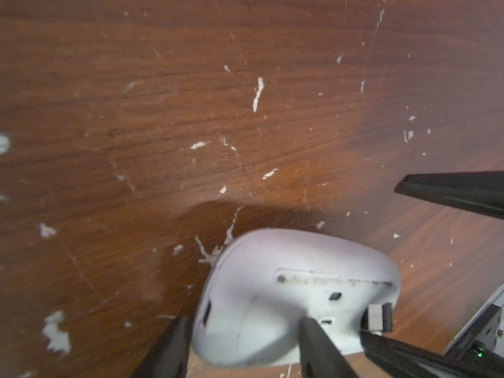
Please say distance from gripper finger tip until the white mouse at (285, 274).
25 millimetres.

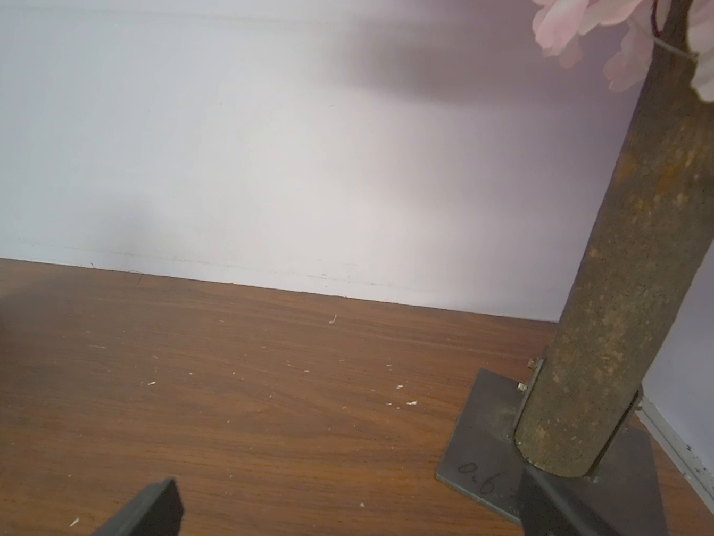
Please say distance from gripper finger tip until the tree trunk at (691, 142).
218 millimetres.

